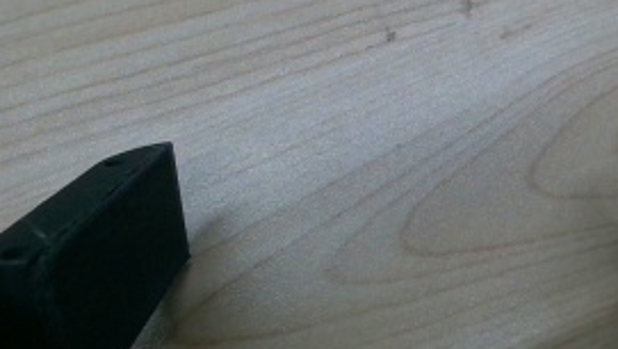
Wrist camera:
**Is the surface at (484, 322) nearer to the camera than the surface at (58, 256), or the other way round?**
The surface at (58, 256).

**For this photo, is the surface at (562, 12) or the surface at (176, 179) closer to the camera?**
The surface at (176, 179).

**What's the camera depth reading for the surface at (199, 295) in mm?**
96 millimeters.

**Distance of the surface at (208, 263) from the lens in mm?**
99 millimeters.

